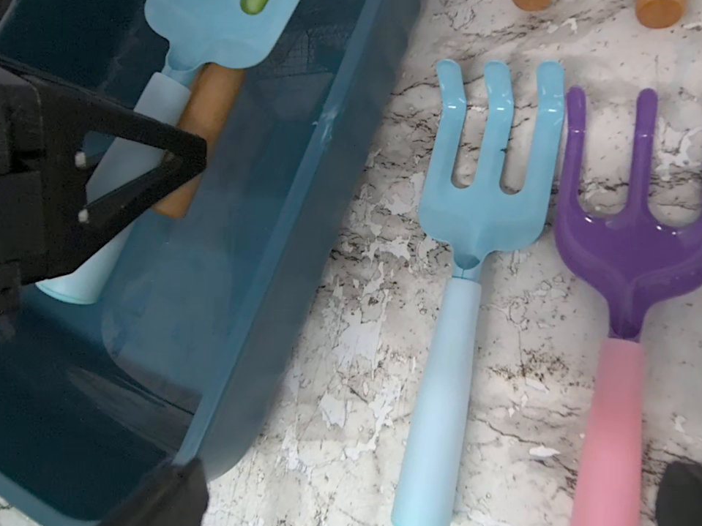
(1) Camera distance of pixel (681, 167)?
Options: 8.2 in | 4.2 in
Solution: 8.2 in
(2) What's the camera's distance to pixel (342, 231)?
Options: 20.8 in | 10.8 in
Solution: 10.8 in
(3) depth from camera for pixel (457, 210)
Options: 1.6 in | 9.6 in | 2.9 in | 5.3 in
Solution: 9.6 in
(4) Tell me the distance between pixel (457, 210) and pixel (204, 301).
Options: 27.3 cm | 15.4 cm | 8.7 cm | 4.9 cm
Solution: 15.4 cm
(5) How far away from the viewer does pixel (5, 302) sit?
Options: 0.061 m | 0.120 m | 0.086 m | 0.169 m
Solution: 0.169 m
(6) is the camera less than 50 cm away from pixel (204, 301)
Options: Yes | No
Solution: Yes
